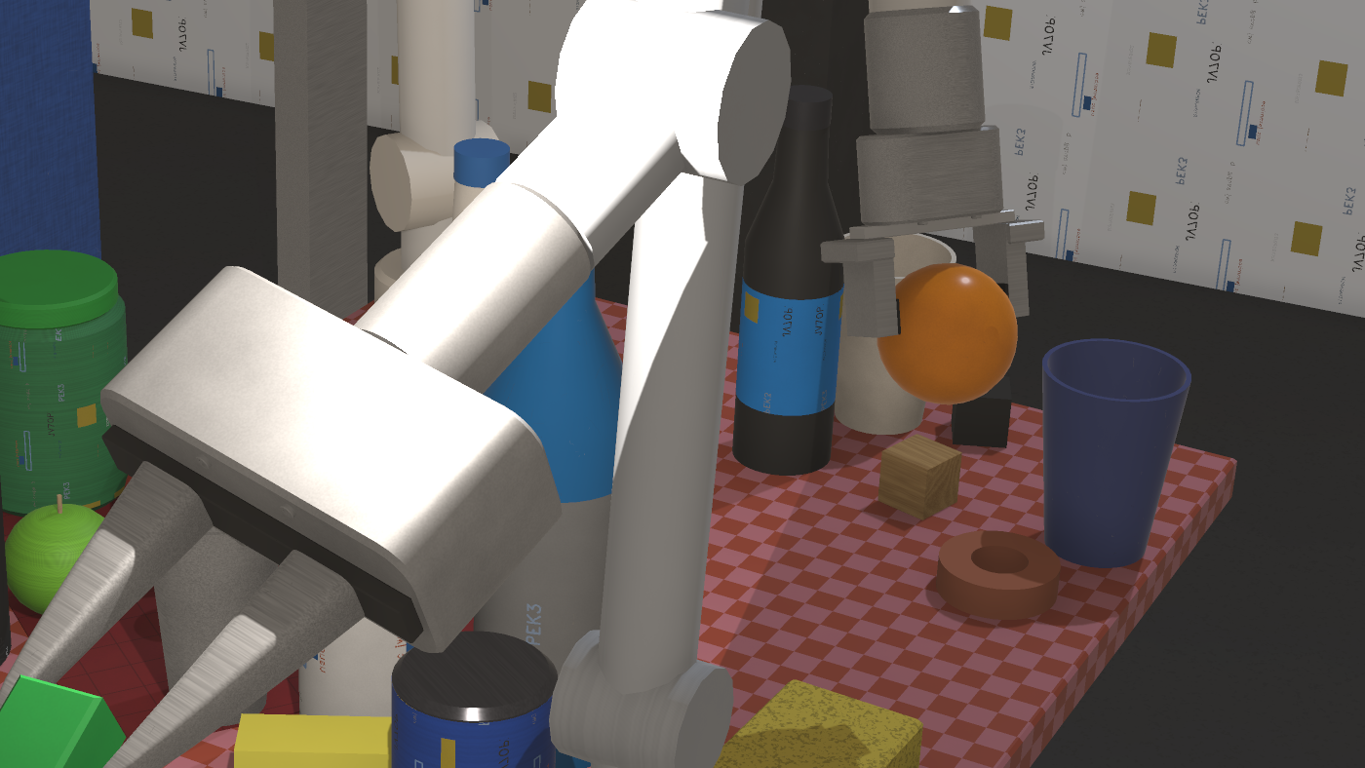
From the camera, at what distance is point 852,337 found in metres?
1.687

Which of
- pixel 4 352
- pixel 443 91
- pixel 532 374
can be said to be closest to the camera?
pixel 532 374

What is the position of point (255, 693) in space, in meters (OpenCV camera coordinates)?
(-0.121, 0.088, 0.783)

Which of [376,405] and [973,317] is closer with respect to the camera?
[376,405]

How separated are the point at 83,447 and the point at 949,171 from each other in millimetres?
535

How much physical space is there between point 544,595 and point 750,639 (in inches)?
7.87

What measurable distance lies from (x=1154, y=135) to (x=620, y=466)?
105.05 inches

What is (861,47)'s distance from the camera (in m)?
3.115

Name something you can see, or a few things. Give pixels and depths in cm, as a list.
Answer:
- jar [58, 378]: 152.3 cm
- bottle [791, 304]: 161.0 cm

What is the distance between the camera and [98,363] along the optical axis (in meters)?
1.534

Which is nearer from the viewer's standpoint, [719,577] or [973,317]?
[973,317]

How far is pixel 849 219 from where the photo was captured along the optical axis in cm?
321.0

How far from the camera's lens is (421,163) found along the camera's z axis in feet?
5.800

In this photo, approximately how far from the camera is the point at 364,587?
2.582 feet

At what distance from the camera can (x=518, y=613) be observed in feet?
4.335

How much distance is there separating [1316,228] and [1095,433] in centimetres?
220.3

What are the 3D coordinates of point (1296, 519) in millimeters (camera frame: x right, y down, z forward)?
(693, 154, 3124)

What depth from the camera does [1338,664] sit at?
9.315ft
